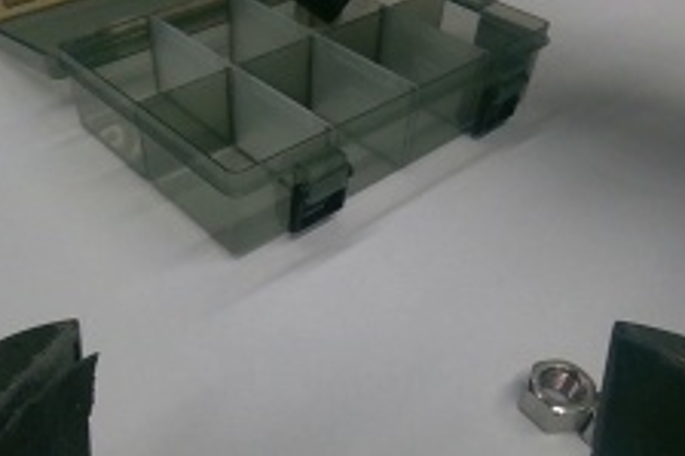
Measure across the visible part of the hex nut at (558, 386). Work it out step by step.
Actual size ≈ 2.2 cm
Edge pixels: (558, 362), (558, 429)
Apparent size = 429 - 362 = 67 px
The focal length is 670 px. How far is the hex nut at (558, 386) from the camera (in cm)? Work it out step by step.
Depth = focal length · actual size / apparent size = 670 · 2.2 / 67 = 22.0 cm
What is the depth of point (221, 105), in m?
0.301
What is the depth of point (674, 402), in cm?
8.4
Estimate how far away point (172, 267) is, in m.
0.265
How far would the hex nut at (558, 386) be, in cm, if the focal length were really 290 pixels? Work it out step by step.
Depth = focal length · actual size / apparent size = 290 · 2.2 / 67 = 9.5 cm
